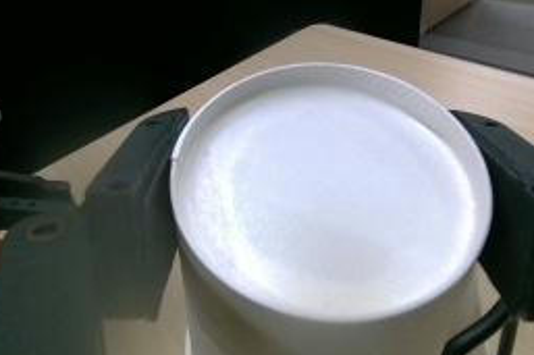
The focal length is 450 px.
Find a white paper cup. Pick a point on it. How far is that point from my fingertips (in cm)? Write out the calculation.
Where the fingertips would meet: at (311, 140), depth ≈ 11.2 cm
White paper cup: at (329, 181), depth ≈ 8.2 cm
Ahead = object depth - fingertip depth = 8.2 - 11.2 = -3.0 cm
Right of the fingertips ≈ 0.1 cm
Down from the fingertips ≈ 0.6 cm
Total distance = sqrt(ahead^2 + right^2 + down^2) = sqrt((-3.0)^2 + 0.1^2 + 0.6^2) = 3.1 cm
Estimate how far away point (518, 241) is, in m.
0.073
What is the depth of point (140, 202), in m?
0.070
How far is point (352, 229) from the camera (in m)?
0.075
